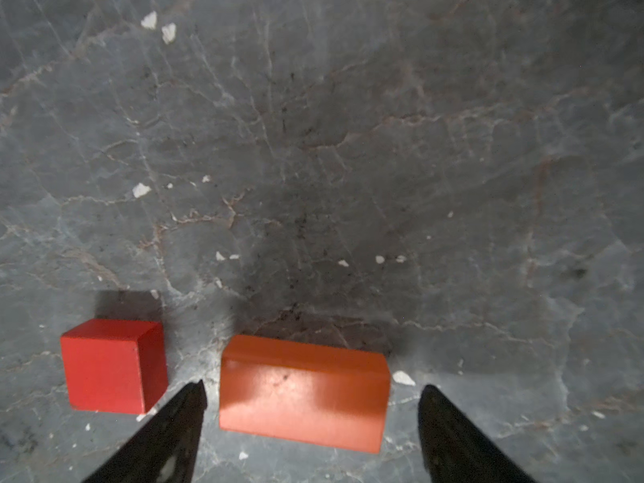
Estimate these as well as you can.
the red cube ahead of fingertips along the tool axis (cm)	0.9
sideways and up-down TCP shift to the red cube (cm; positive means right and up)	-7.0, +0.8
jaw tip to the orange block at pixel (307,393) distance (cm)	0.1
